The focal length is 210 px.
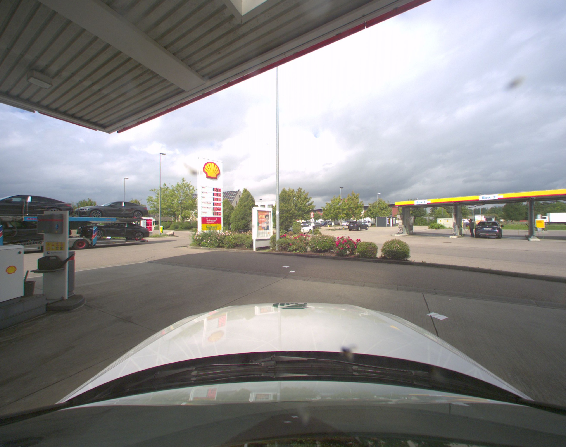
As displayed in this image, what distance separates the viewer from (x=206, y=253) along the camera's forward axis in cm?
1241

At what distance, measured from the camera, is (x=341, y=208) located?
41.8 metres

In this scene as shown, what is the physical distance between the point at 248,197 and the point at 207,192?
16.4 m

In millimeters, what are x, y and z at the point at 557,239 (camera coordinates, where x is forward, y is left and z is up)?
(16917, -21638, -1352)

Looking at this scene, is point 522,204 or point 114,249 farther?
point 522,204

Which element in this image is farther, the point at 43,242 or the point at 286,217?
the point at 286,217

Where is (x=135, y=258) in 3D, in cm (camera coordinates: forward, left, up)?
(1063, 762, -182)

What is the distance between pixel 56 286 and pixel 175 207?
203 feet

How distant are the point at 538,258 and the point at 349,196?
33.1m

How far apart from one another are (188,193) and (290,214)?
4796 centimetres

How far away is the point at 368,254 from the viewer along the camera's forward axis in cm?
868

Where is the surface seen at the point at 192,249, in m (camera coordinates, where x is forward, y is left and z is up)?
(14.51, 6.44, -1.85)

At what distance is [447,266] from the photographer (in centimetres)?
705

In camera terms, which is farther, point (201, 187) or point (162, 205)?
point (162, 205)

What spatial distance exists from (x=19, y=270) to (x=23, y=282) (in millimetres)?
199

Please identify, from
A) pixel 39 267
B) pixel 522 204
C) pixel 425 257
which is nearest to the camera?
pixel 39 267

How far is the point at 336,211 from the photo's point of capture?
123 ft

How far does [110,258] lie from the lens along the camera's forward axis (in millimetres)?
10890

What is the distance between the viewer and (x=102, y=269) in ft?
26.2

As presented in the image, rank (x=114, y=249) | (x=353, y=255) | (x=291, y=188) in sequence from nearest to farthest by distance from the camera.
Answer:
(x=353, y=255), (x=114, y=249), (x=291, y=188)

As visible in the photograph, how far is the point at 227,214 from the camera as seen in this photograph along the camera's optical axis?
3785cm

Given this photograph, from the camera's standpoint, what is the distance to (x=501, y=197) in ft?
56.1

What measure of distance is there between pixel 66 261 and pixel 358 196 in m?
43.7
